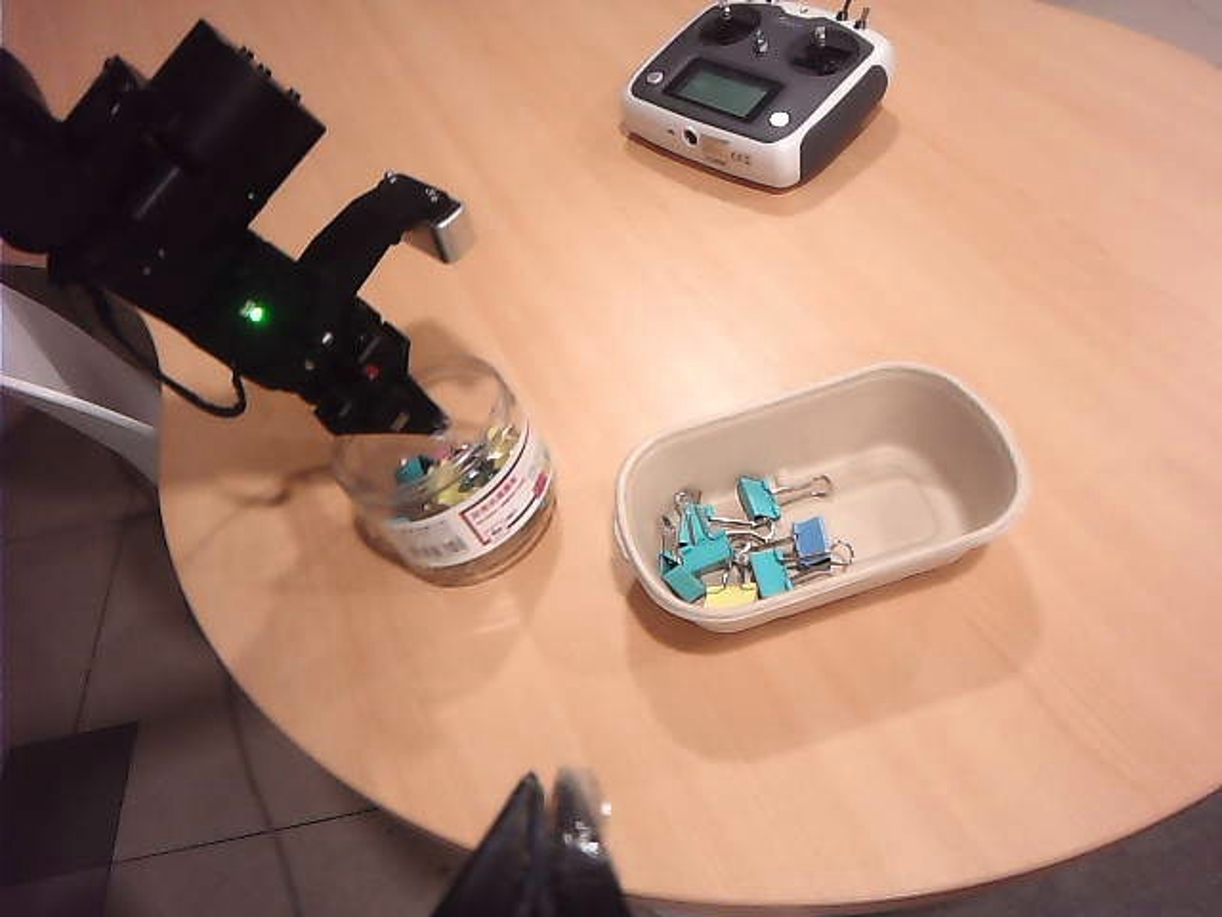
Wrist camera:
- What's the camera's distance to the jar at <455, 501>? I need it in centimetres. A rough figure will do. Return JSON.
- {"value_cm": 42}
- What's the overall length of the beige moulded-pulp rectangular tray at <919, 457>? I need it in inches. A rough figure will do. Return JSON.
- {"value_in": 8}
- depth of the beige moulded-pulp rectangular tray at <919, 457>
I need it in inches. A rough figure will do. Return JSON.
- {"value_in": 18}
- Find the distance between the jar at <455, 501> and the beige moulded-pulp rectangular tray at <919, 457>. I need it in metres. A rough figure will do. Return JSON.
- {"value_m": 0.24}
